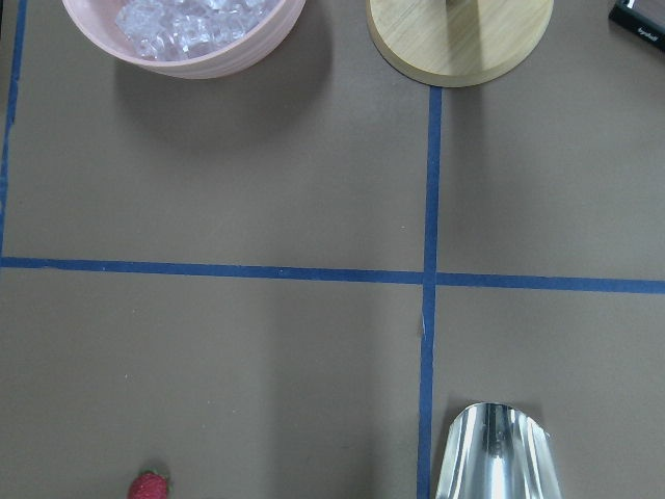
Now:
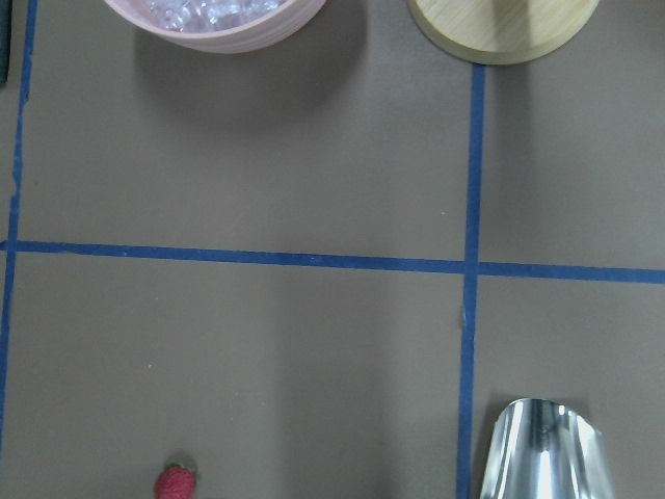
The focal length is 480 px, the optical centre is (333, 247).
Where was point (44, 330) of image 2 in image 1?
[26, 341]
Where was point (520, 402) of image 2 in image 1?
[474, 407]
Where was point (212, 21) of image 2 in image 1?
[184, 49]
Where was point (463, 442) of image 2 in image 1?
[424, 446]
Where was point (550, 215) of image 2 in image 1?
[503, 228]
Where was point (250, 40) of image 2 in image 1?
[217, 67]
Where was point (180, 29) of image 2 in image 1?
[154, 57]
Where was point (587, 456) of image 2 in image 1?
[537, 458]
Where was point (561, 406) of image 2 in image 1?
[513, 412]
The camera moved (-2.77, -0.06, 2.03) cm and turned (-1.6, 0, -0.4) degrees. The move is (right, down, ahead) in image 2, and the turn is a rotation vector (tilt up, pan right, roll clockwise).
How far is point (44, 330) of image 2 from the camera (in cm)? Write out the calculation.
Same point in image 1: (26, 341)
Lens distortion: small
Corrected for the turn = (26, 341) rotated by (1.6, 0, 0.4) degrees = (27, 325)
Disparity in x = 27 − 44 = -17 px
Pixels from centre = 27 − 333 = -306 px
Depth = (focal length × move right − pixels from centre × move ahead) ÷ disparity = (480 × (-2.77) − (-306) × 2.03) ÷ (-17) = (-1329.6 − (-621.18)) ÷ (-17) = -708.42 ÷ (-17) = 41.7 cm
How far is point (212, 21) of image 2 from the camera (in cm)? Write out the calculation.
Same point in image 1: (184, 49)
Lens distortion: small
Corrected for the turn = (184, 49) rotated by (1.6, 0, 0.4) degrees = (184, 32)
Disparity in x = 184 − 212 = -28 px
Pixels from centre = 184 − 333 = -149 px
Depth = (focal length × move right − pixels from centre × move ahead) ÷ disparity = (480 × (-2.77) − (-149) × 2.03) ÷ (-28) = (-1329.6 − (-302.47)) ÷ (-28) = -1027.13 ÷ (-28) = 36.7 cm
